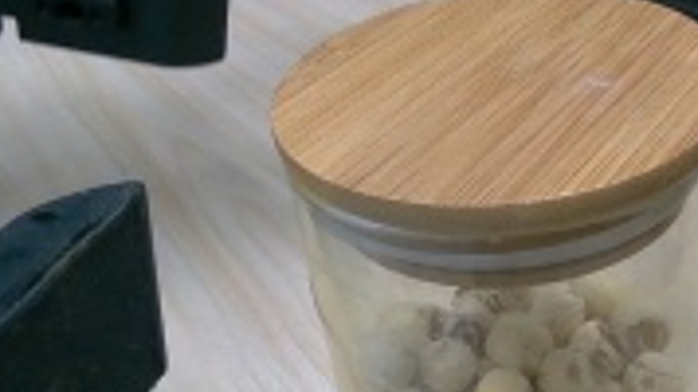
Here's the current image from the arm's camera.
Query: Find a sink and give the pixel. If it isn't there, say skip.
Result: skip
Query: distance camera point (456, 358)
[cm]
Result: 12.0 centimetres.
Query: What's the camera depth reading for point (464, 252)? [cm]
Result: 10.8 centimetres.
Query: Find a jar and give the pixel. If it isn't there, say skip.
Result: (507, 292)
